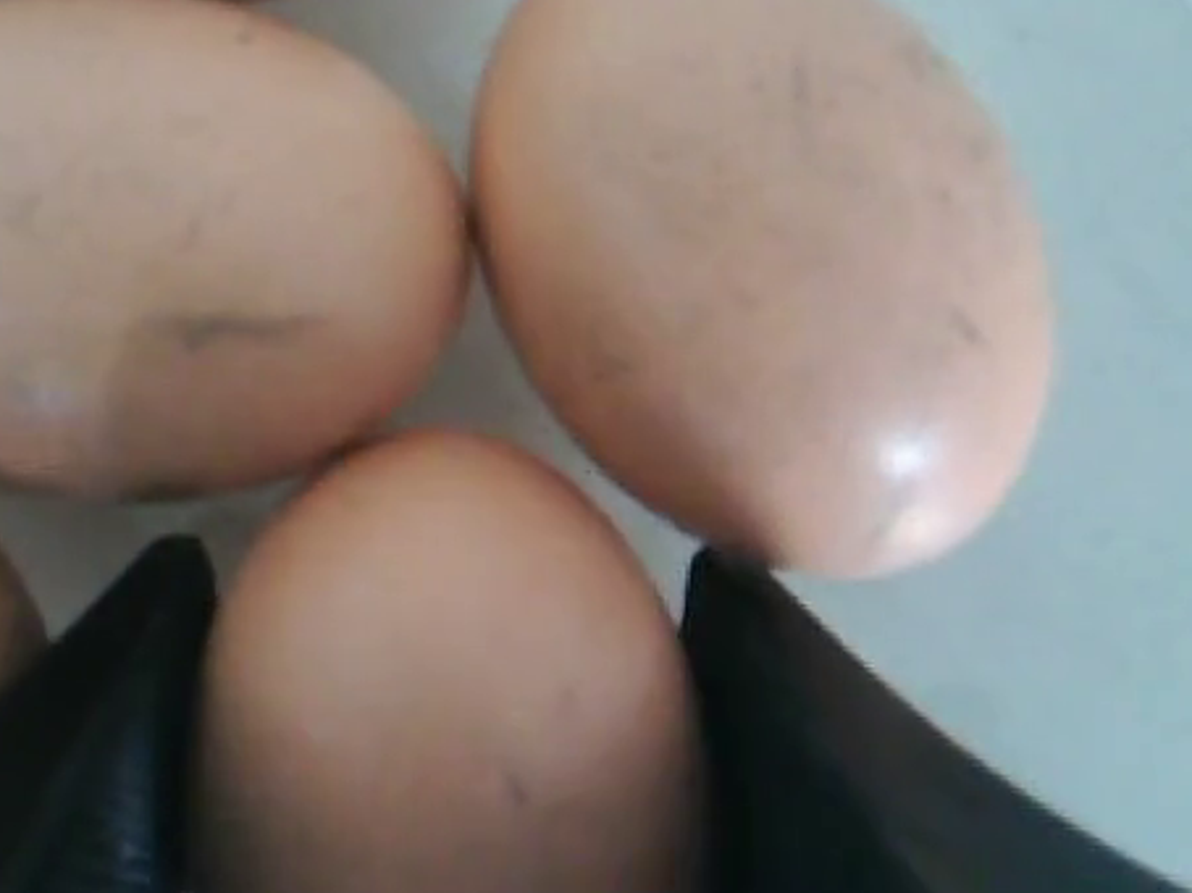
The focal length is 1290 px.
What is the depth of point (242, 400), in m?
0.09
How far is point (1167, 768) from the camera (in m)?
0.13
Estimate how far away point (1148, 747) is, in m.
0.13
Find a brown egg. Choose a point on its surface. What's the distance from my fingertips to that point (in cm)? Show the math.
Where the fingertips would meet: pixel (454, 633), depth ≈ 12.0 cm
Brown egg: pixel (760, 232), depth ≈ 9.5 cm
Forward = object depth − fingertip depth = 9.5 − 12.0 = -2.5 cm
Right of the fingertips ≈ 2.2 cm
Down from the fingertips ≈ -3.6 cm
Straight-line distance = √(forward² + right² + down²) = √((-2.5)² + 2.2² + (-3.6)²) = 4.9 cm
